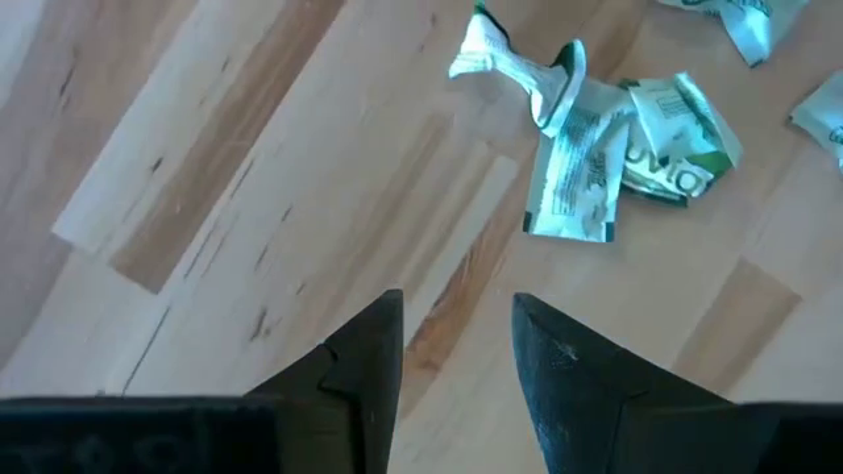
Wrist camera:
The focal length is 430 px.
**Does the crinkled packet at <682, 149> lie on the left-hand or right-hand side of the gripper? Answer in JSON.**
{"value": "right"}

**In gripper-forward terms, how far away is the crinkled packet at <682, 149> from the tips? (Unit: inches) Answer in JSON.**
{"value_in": 2.4}

